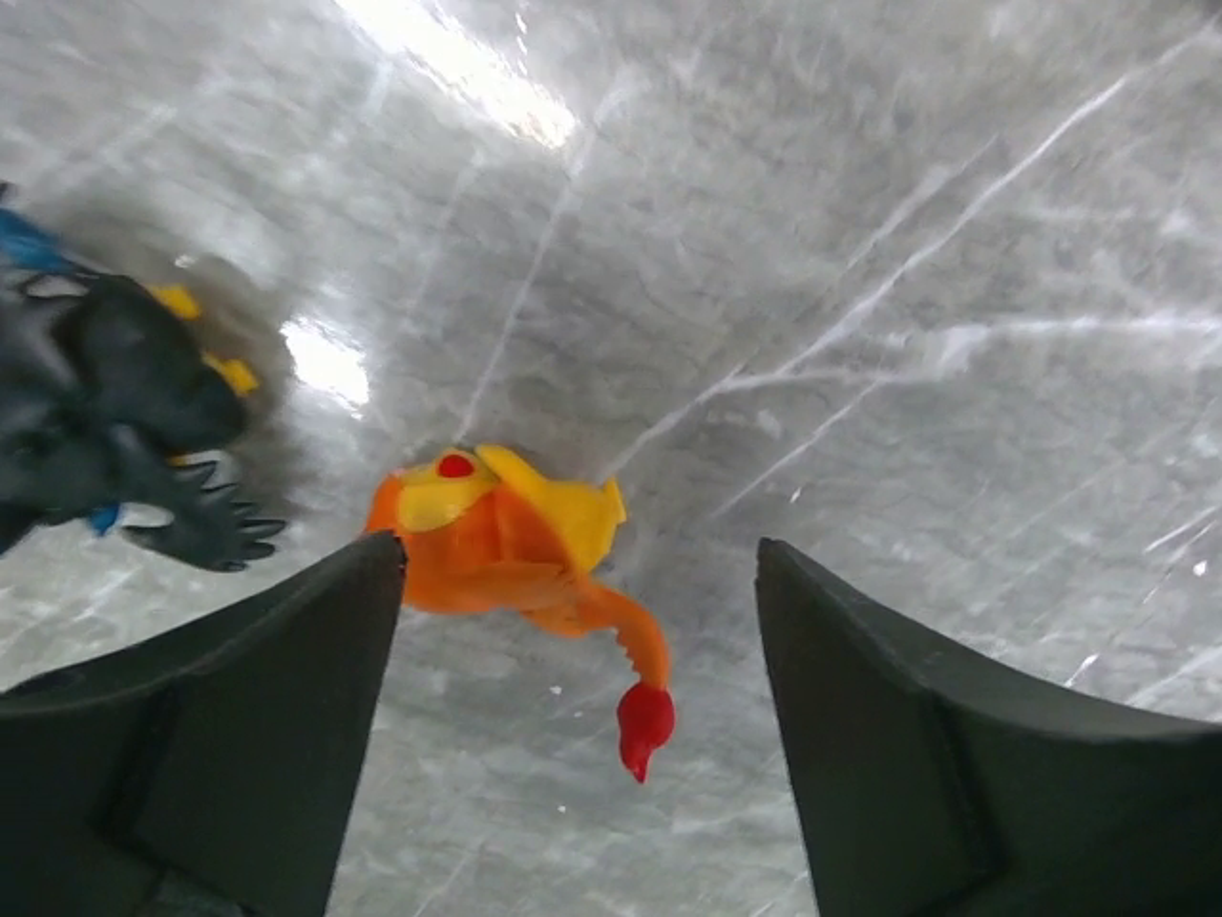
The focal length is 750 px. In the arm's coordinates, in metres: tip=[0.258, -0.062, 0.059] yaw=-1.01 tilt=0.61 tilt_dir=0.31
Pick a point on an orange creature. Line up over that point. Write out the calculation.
Orange creature: at (505, 545)
Going straight down, the gripper lands at: (572, 531)
Offset right in the image ≈ -0.015 m
Offset up in the image ≈ -0.003 m
Image right, in the arm's axes = (cos(yaw), sin(yaw)) = (cos(-1.01), sin(-1.01)) = (0.532, -0.847)
Image up, in the arm's axes = (-sin(yaw), cos(yaw)) = (0.847, 0.532)
Move = offset right × image right + offset up × image up = -0.015 × (0.532, -0.847) + (-0.003) × (0.847, 0.532) = (-0.011, 0.011) m
Target = tip + move = (0.258, -0.062) + (-0.011, 0.011) = (0.247, -0.051) m
Distance to move = √((-0.011)² + 0.011²) = 0.016 m
Lined up before the move (within 0.02 m)? 0.016 < 0.02, so yes
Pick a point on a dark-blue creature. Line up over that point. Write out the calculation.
Dark-blue creature: at (105, 411)
Going straight down, the gripper lands at: (572, 531)
Offset right in the image ≈ -0.092 m
Offset up in the image ≈ 0.026 m
Image right, in the arm's axes = (cos(yaw), sin(yaw)) = (cos(-1.01), sin(-1.01)) = (0.532, -0.847)
Image up, in the arm's axes = (-sin(yaw), cos(yaw)) = (0.847, 0.532)
Move = offset right × image right + offset up × image up = -0.092 × (0.532, -0.847) + 0.026 × (0.847, 0.532) = (-0.027, 0.092) m
Target = tip + move = (0.258, -0.062) + (-0.027, 0.092) = (0.231, 0.030) m
Distance to move = √((-0.027)² + 0.092²) = 0.096 m
Lined up before the move (within 0.02 m)? 0.096 ≥ 0.02, so no
